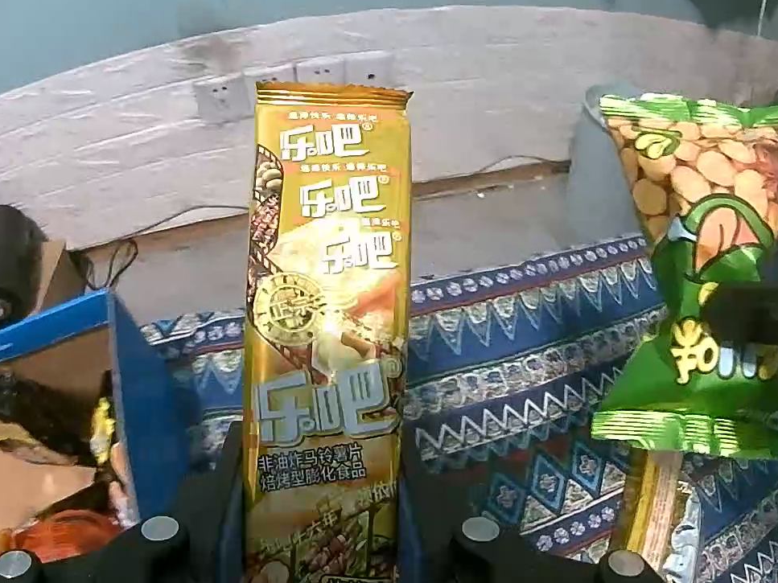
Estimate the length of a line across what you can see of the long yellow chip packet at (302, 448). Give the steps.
Actual span ≈ 3.2 cm
Opposite edges: (244, 446), (397, 453)
Span in the image = √((397 − 244)² + (453 − 446)²) = 153 px
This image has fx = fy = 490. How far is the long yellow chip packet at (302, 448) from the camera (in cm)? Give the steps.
Depth = focal length × actual span / span in the image = 490 × 3.2 / 153 = 10.2 cm
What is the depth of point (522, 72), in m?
0.799
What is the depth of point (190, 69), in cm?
70.1
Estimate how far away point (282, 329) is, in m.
0.107
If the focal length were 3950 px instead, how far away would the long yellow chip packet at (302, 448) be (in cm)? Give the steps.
Depth = focal length × actual span / span in the image = 3950 × 3.2 / 153 = 82.6 cm
